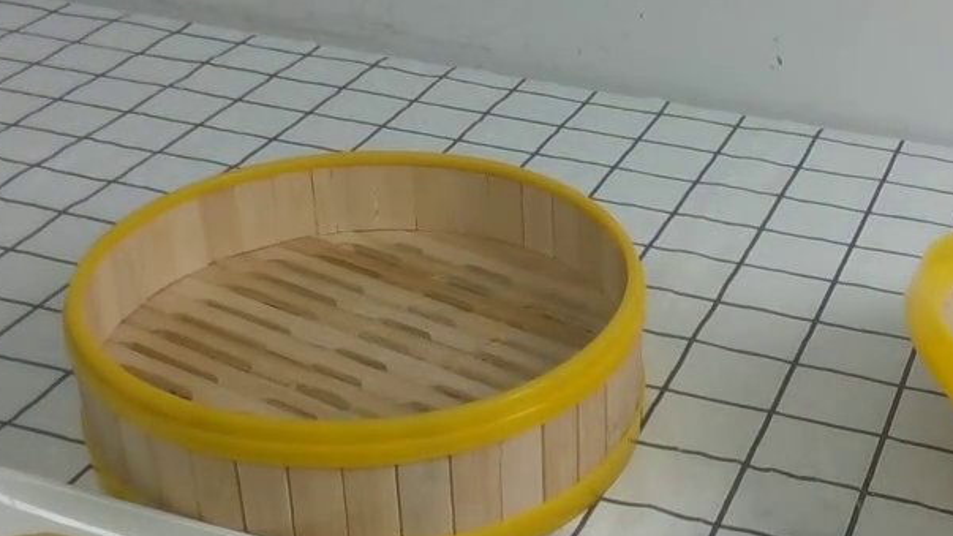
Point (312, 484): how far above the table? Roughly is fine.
Its height is 4 centimeters.
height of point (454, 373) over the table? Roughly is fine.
It's 3 centimeters up.
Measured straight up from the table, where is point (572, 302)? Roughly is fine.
Its height is 3 centimeters.
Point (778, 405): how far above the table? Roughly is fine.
Its height is 0 centimeters.
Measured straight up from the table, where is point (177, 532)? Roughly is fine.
It's 2 centimeters up.
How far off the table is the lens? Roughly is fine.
It's 34 centimeters up.
